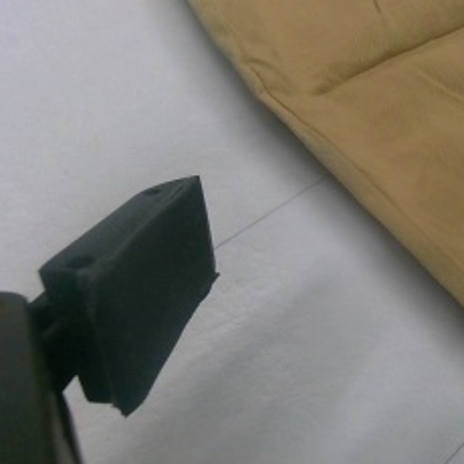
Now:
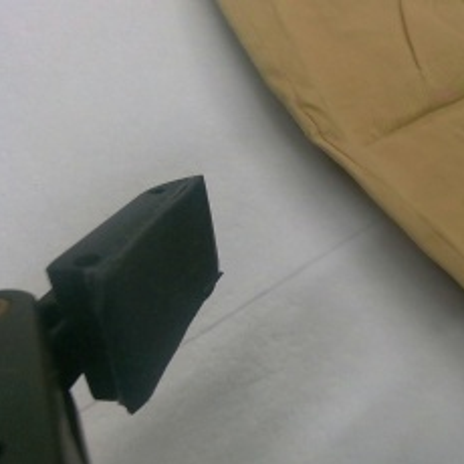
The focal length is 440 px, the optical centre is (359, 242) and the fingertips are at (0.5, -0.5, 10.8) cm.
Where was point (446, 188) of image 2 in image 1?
[408, 130]
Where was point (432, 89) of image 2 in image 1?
[393, 33]
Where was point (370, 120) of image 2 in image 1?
[328, 65]
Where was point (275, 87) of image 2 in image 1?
[221, 45]
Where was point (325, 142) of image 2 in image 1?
[271, 98]
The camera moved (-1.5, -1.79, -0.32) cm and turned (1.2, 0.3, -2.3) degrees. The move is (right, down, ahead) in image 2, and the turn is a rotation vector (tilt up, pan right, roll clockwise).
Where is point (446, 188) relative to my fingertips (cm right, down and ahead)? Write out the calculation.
Match in image 1: (408, 130)
Lens distortion: small
Without the rotation = (408, 130) rotated by (-1.2, -0.3, 2.3) degrees = (410, 142)
Parallax in y = 142 - 188 = -46 px
Pixels from centre = 142 - 242 = -100 px
Depth = (focal length * move down - pixels from centre * move ahead) / parallax = (440 * (-1.79) - (-100) * (-0.32)) / (-46) = (-787.6 - 32) / (-46) = -819.6 / (-46) = 17.8 cm
Right of the camera = (x - centre x) * depth / focal length = (446 - 359) * 17.8 / 440 = 3.5 cm
Down from the camera = (y - centre y) * depth / focal length = (188 - 242) * 17.8 / 440 = -2.2 cm
From the fingertips = (right, down, depth) - fingertips = (3.5, -2.2, 17.8) - (0.5, -0.5, 10.8) = (3.0, -1.7, 7.0) cm
Is that point where the fingertips would close? no
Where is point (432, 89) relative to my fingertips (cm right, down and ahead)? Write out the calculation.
Match in image 1: (393, 33)
Lens distortion: small
Without the rotation = (393, 33) rotated by (-1.2, -0.3, 2.3) degrees = (398, 46)
Parallax in y = 46 - 89 = -43 px
Pixels from centre = 46 - 242 = -196 px
Depth = (focal length * move down - pixels from centre * move ahead) / parallax = (440 * (-1.79) - (-196) * (-0.32)) / (-43) = (-787.6 - 62.72) / (-43) = -850.32 / (-43) = 19.8 cm
Right of the camera = (x - centre x) * depth / focal length = (432 - 359) * 19.8 / 440 = 3.3 cm
Down from the camera = (y - centre y) * depth / focal length = (89 - 242) * 19.8 / 440 = -6.9 cm
From the fingertips = (right, down, depth) - fingertips = (3.3, -6.9, 19.8) - (0.5, -0.5, 10.8) = (2.8, -6.4, 9.0) cm
Is that point where the fingertips would close? no
